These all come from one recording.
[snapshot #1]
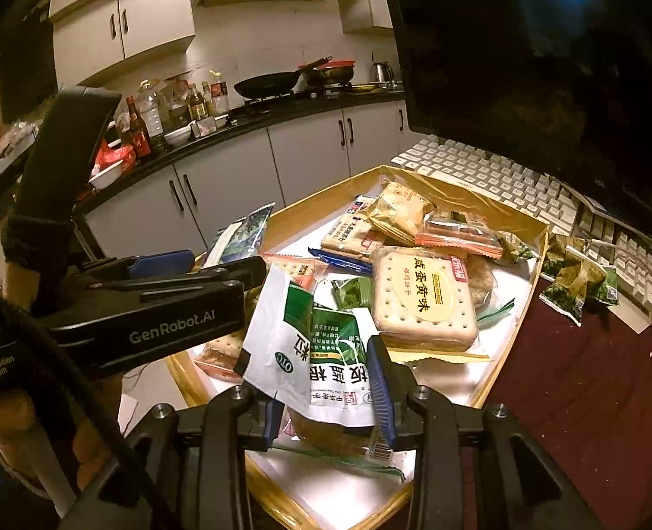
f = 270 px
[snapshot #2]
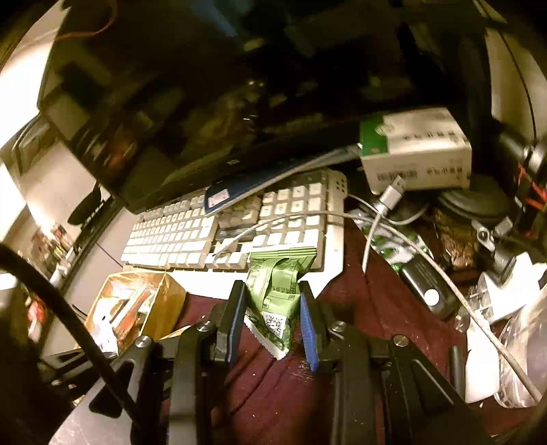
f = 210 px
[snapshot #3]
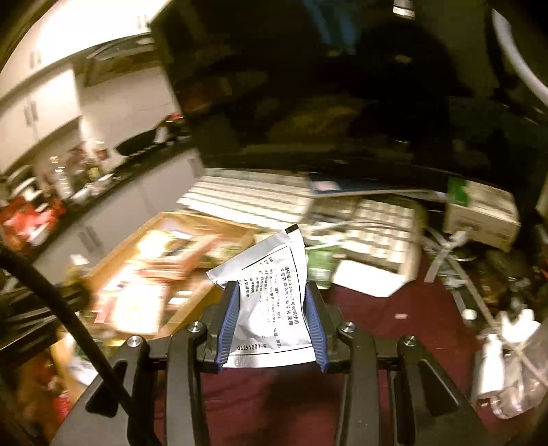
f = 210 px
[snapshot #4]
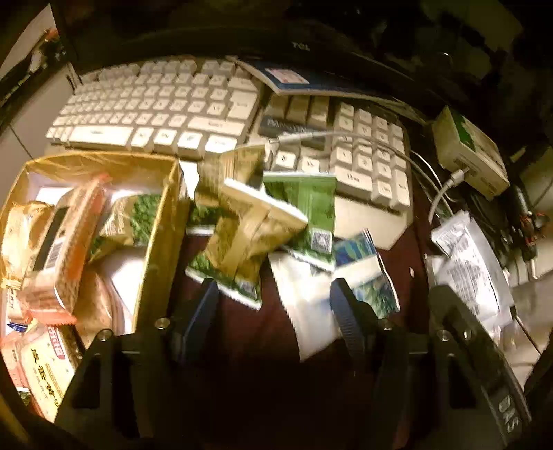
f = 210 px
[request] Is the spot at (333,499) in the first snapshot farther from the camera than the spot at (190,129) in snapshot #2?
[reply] No.
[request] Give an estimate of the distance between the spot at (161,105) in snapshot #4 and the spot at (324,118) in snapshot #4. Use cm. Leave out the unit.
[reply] 14.6
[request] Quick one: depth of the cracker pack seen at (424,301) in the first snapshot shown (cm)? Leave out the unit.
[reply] 15.1
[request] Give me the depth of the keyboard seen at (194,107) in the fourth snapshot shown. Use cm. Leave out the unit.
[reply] 15.1
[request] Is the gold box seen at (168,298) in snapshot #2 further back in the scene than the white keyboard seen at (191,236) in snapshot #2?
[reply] No.
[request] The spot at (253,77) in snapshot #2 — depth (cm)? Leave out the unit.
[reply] 17.0
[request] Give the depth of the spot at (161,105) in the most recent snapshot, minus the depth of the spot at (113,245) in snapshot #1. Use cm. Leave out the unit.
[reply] -56.8
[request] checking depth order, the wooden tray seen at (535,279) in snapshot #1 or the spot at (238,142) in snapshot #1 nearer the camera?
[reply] wooden tray seen at (535,279) in snapshot #1
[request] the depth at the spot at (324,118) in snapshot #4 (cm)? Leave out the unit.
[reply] 16.1
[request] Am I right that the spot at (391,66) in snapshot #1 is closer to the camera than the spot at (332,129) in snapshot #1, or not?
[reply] No.
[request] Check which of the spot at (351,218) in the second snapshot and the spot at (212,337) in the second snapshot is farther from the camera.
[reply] spot at (351,218) in the second snapshot
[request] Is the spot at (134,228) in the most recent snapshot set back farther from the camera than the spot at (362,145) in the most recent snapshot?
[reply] No.
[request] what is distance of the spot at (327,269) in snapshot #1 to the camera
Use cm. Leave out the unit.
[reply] 23.8
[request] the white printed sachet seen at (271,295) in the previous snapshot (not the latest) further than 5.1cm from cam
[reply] Yes.
